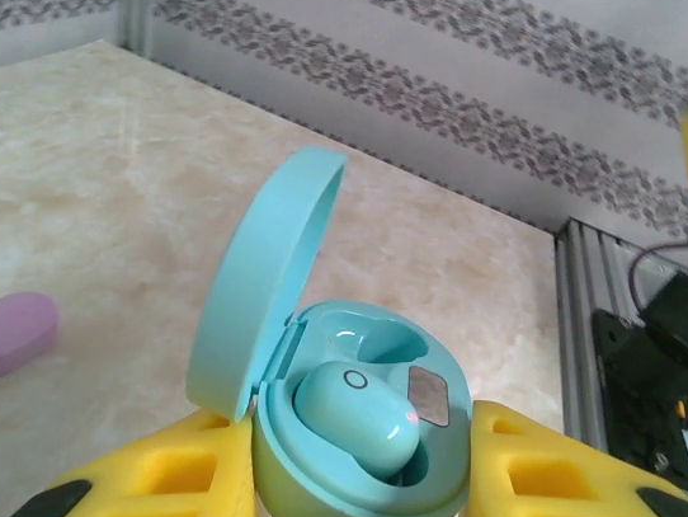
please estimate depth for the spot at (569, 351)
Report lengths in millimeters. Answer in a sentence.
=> The spot at (569, 351) is at a depth of 497 millimeters.
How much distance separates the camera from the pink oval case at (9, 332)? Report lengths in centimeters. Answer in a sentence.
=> From where the picture was taken, the pink oval case at (9, 332) is about 31.3 centimeters away.
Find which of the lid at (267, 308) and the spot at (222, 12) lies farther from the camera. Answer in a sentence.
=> Of the lid at (267, 308) and the spot at (222, 12), the one sitting further away is the spot at (222, 12).
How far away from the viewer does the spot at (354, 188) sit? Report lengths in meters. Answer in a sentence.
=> Seen from the camera, the spot at (354, 188) lies at a depth of 0.613 meters.
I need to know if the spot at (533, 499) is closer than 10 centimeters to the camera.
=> Yep
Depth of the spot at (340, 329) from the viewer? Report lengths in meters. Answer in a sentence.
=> The z-distance from the camera to the spot at (340, 329) is 0.110 meters.
